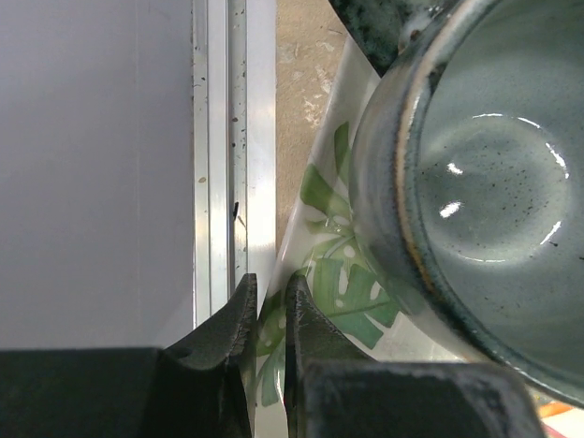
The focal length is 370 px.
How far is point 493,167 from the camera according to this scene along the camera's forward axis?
14.9 cm

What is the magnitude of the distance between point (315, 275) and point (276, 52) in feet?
0.370

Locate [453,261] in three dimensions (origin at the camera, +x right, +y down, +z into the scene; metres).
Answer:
(0.067, 0.018, 0.149)

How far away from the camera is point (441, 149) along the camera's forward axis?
14.9 cm

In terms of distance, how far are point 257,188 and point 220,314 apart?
0.122 meters

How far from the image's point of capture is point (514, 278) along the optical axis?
147 millimetres

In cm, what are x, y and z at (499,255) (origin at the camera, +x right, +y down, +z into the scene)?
(8.7, 1.5, 15.0)

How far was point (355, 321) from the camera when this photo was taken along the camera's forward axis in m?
0.156

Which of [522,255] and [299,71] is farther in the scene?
[299,71]

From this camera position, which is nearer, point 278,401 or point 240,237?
point 278,401

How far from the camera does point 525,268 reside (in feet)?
0.486

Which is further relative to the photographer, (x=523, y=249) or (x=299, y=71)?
(x=299, y=71)

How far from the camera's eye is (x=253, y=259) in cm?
21.7

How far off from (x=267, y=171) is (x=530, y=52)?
0.440 feet

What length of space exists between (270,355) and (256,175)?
0.331ft

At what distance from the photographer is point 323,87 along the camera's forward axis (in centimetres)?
17.9

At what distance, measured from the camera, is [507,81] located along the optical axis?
0.447ft

